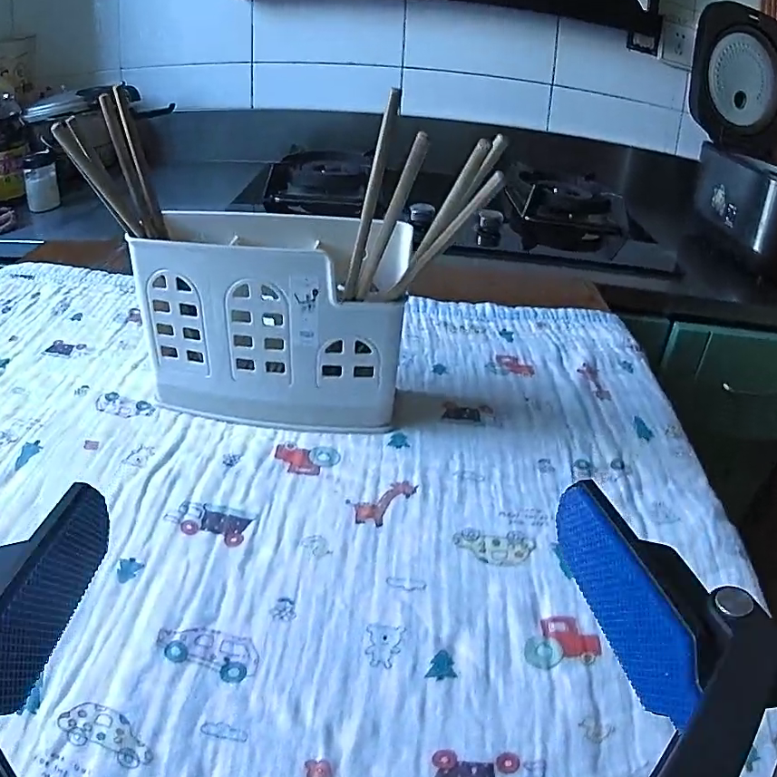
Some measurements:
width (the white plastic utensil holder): 18.5 cm
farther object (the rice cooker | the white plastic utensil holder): the rice cooker
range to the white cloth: 29.1 cm
